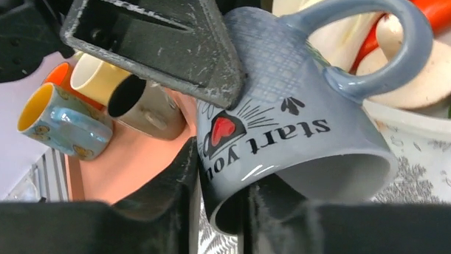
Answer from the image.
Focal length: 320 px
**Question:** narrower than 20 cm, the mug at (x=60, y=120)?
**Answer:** yep

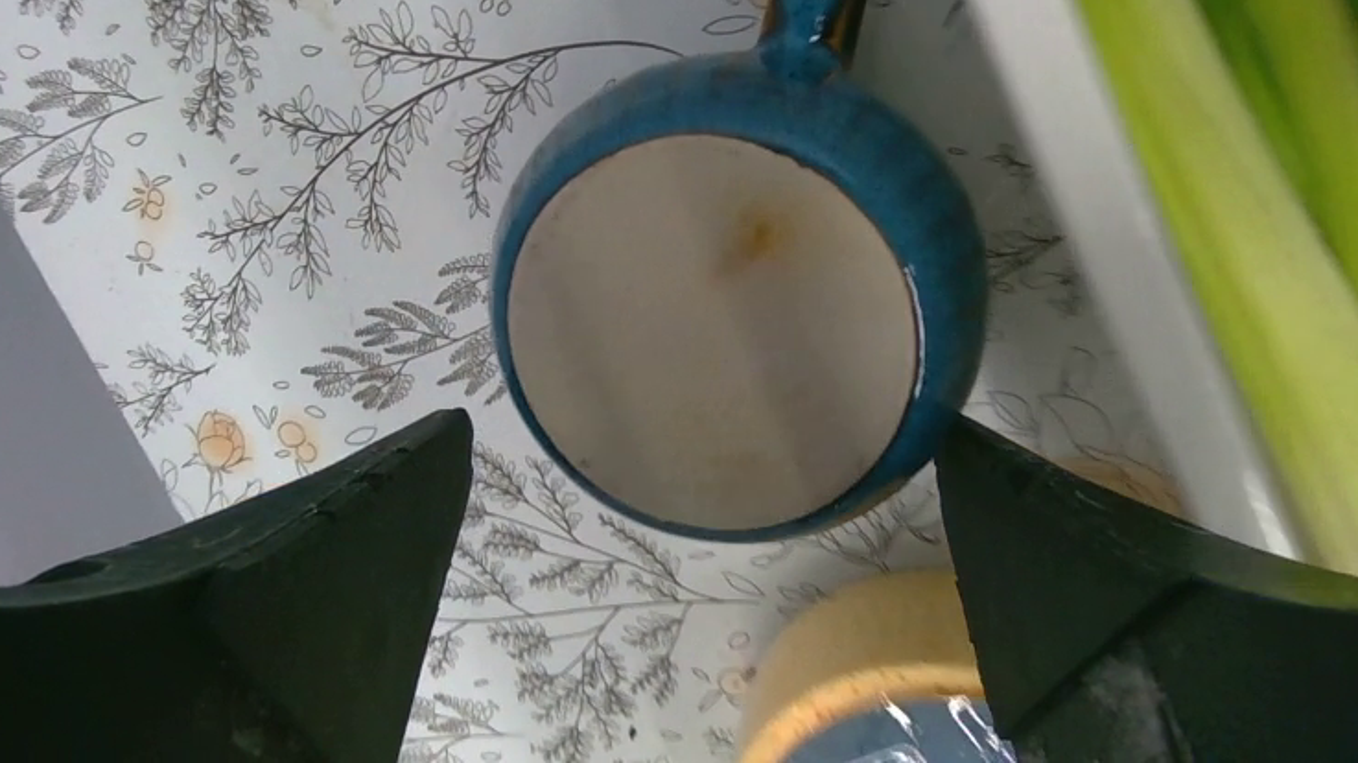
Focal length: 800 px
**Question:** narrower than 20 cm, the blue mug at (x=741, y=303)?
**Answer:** yep

